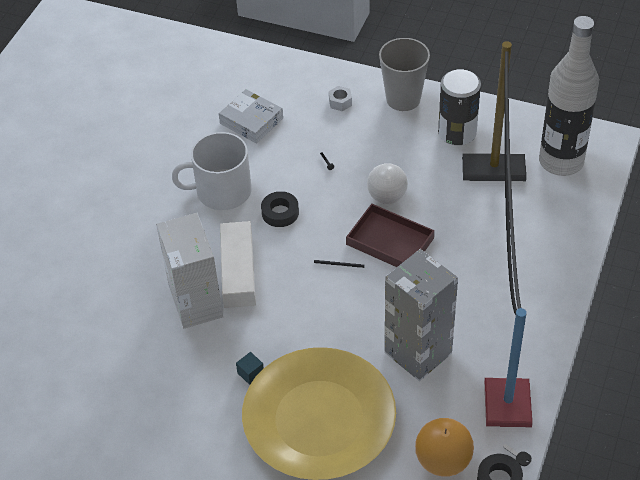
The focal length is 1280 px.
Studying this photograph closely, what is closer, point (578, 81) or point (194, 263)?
point (194, 263)

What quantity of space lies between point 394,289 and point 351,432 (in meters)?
0.221

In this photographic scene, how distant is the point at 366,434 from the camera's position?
182.6cm

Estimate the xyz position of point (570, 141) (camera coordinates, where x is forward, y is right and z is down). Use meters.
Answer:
(2.075, 0.406, -0.160)

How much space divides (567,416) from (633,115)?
961mm

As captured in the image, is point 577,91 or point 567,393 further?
point 567,393

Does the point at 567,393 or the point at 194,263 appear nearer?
the point at 194,263

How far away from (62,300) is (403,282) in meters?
0.571

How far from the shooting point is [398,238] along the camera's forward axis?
2.061m

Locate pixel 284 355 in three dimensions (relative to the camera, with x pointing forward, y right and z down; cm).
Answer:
(190.0, -5.3, 17.1)

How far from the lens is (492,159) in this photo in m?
2.124

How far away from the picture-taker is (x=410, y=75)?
216.7 centimetres

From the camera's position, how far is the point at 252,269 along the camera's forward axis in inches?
78.24

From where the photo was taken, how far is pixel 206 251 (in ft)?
6.125

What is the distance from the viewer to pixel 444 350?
1890 mm

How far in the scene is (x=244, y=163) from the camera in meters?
2.066

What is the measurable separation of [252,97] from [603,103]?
1462 mm
